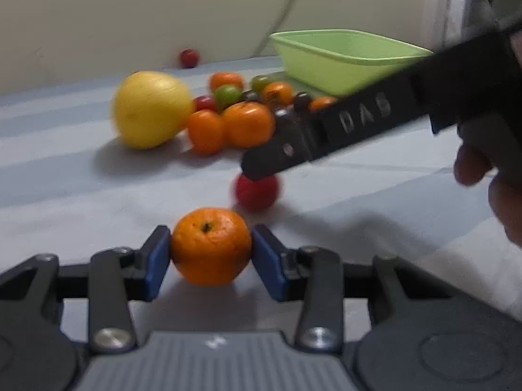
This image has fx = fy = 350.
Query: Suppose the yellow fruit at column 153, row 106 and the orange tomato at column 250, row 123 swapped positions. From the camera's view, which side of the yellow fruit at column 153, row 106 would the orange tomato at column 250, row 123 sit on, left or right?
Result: left
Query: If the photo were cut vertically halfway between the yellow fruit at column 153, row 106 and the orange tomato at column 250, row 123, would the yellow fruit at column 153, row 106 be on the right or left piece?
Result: left
